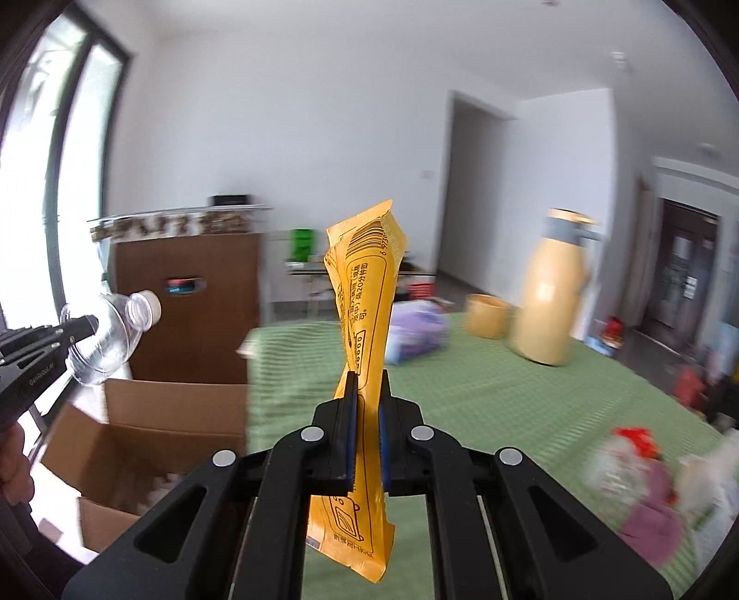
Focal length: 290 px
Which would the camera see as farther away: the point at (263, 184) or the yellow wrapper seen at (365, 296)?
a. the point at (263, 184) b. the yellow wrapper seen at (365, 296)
a
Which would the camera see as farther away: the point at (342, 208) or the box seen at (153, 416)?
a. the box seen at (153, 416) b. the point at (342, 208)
b
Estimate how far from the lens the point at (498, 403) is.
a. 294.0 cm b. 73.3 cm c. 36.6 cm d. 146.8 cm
c
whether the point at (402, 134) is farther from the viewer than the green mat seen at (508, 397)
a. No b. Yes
b
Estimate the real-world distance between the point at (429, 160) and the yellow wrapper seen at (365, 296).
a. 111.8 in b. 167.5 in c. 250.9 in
a
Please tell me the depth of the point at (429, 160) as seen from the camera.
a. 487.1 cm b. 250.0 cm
b
